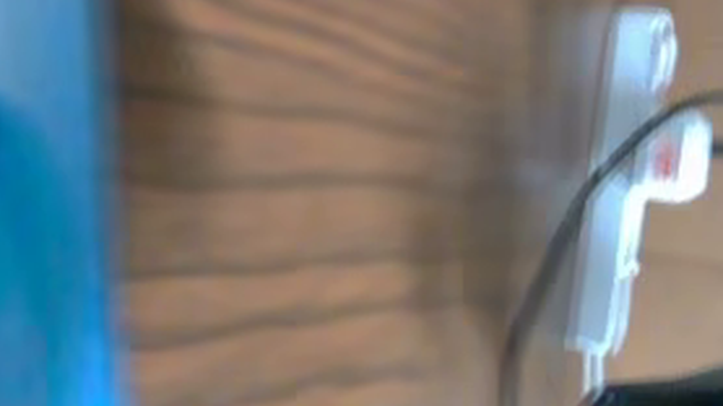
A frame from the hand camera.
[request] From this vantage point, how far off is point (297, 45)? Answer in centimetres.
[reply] Depth: 14.5 centimetres.
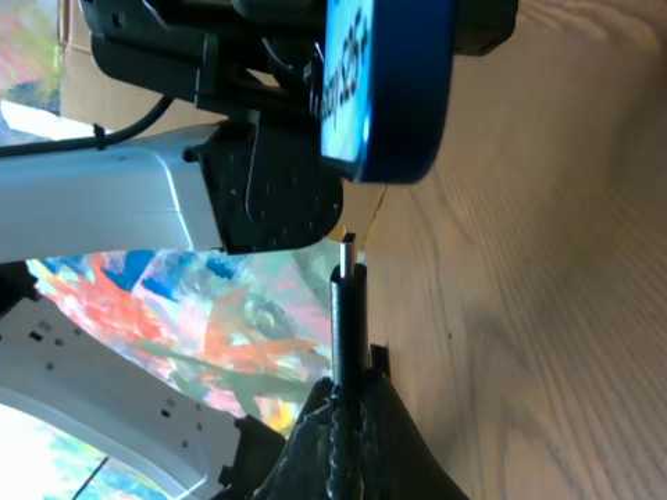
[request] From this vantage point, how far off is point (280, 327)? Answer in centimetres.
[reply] Depth: 104.1 centimetres.
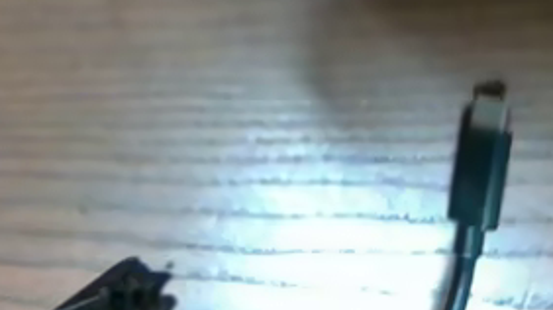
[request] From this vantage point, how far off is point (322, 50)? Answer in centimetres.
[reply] Depth: 14.7 centimetres.
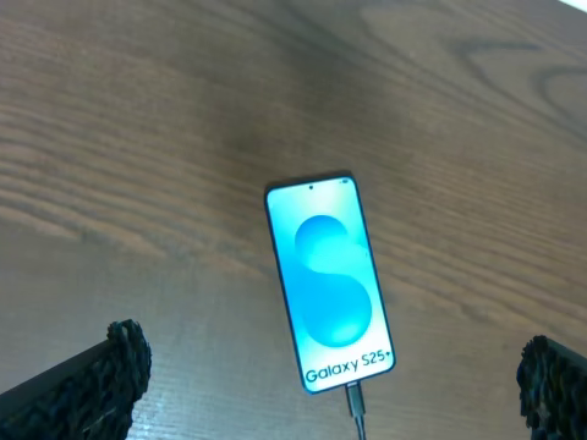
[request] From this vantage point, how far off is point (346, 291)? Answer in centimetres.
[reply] Depth: 30.5 centimetres.
